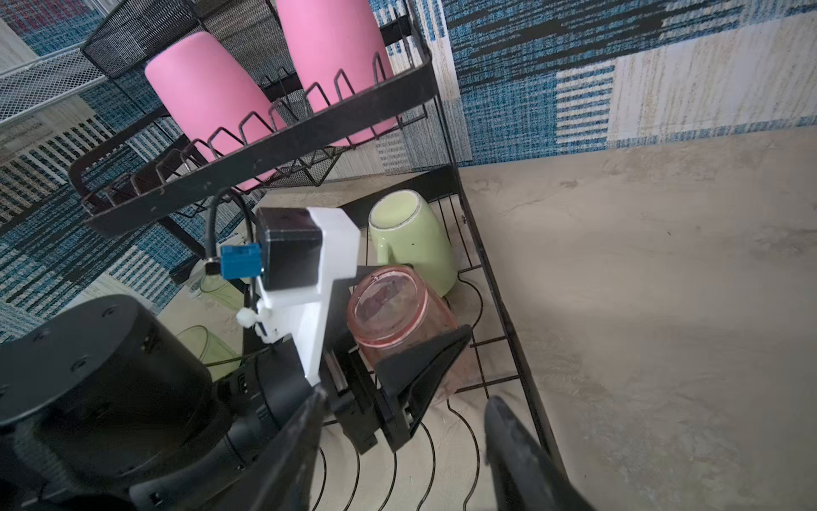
How far are the pincers' tips from the pink cup seen at x=208, y=93 in millimetres? Digits only. 260
If the gripper moves 300 mm in the direction it points, is it still short of the green mug seen at x=409, y=238, or not? Answer yes or no. No
Are you pointing at the green mug seen at x=409, y=238 closely enough that the miss is under 50 mm? Answer yes or no. Yes
